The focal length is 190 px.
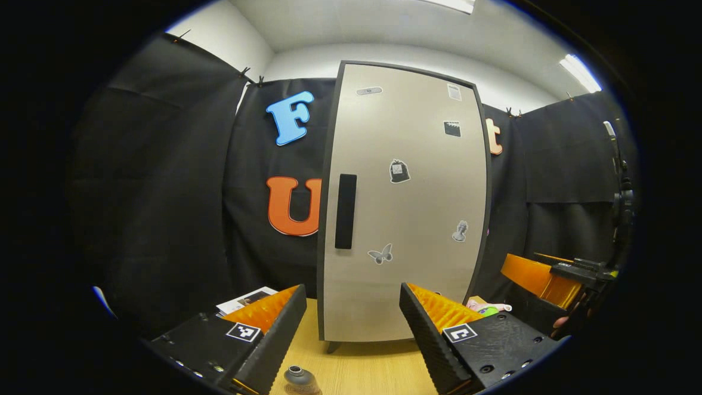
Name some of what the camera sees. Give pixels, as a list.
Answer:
- bottle (301, 377)

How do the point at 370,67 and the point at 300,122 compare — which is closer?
the point at 370,67

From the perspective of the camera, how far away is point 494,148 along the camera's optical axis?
0.823 metres

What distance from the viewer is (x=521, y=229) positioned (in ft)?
2.587

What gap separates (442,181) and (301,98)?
881 millimetres

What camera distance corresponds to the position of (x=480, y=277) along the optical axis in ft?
2.571

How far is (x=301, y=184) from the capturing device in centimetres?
82.2

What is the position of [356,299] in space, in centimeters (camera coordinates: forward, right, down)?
(33.7, 1.0, 23.4)

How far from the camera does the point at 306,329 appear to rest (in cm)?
51.2

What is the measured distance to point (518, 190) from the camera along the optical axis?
31.60 inches

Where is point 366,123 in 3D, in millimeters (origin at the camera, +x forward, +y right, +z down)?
(346, 29, -163)

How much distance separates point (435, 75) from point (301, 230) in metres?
0.804

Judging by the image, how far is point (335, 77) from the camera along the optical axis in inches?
34.62

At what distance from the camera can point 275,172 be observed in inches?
32.65

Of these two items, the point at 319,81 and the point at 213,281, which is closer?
the point at 213,281

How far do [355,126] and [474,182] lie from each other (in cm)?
28.1

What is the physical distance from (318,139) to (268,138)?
26.4 cm

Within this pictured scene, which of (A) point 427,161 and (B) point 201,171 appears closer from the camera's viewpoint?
(A) point 427,161
